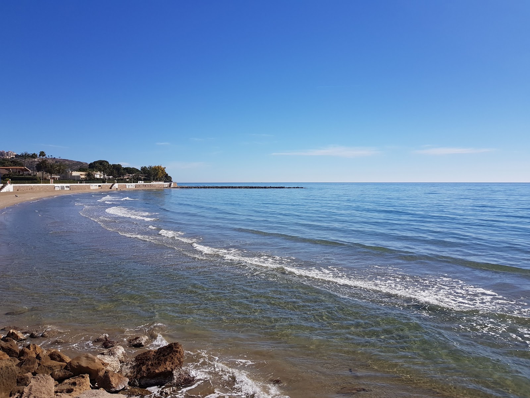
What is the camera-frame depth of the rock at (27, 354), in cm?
552.0
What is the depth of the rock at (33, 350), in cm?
564.8
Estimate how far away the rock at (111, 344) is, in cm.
679.7
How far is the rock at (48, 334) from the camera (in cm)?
724.0
